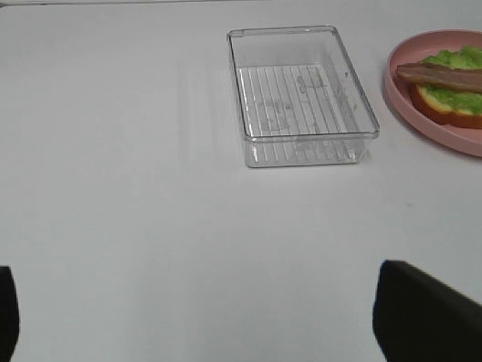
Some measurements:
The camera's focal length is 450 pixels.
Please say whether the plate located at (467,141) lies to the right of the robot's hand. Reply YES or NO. YES.
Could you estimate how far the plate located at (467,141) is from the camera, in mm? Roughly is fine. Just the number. 460
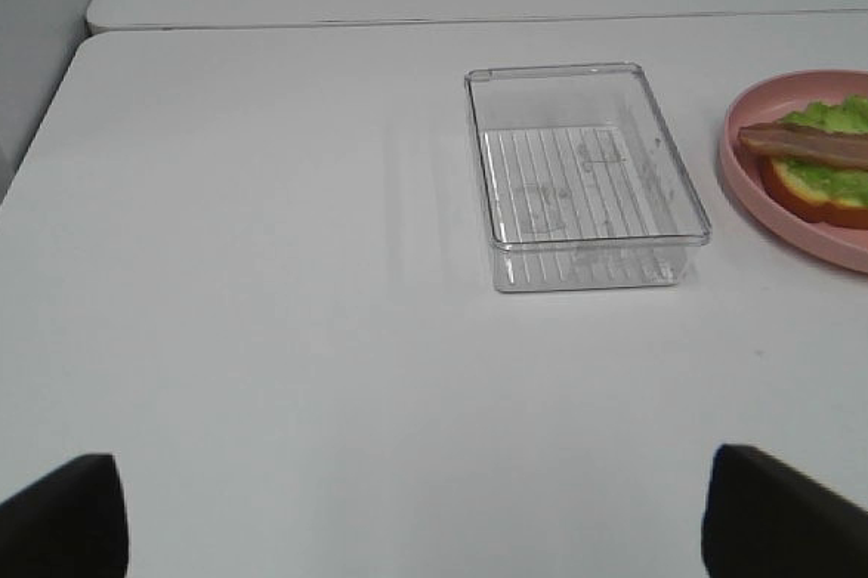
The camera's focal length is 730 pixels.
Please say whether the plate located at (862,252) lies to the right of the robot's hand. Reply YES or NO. YES.
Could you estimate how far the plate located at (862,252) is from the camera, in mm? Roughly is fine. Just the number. 459
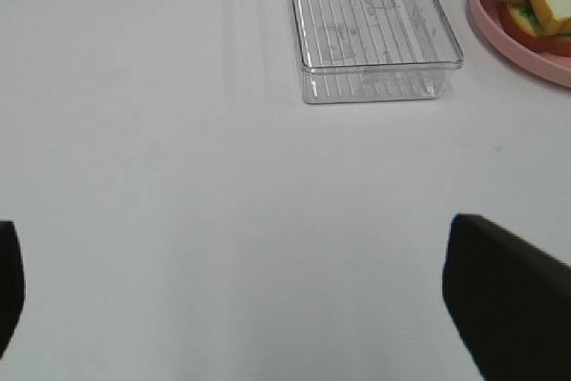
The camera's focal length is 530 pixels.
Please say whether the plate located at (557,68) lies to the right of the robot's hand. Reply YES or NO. YES.
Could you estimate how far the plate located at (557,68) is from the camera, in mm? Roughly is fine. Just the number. 460
